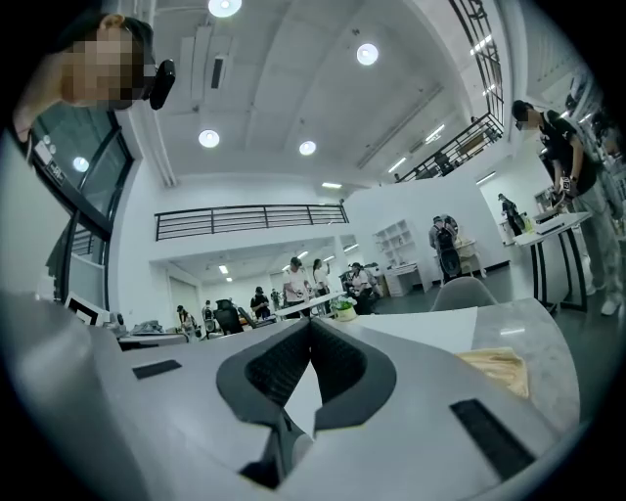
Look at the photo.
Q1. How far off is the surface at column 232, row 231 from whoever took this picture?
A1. Its depth is about 3616 millimetres.

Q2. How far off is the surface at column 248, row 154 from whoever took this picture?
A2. Its depth is about 4616 millimetres.

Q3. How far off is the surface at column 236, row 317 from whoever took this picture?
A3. Its depth is about 2051 millimetres.

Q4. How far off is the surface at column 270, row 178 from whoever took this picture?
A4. Its depth is about 4974 millimetres.

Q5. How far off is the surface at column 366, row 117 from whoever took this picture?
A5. Its depth is about 4406 millimetres.

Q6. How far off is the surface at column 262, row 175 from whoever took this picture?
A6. Its depth is about 4705 millimetres.

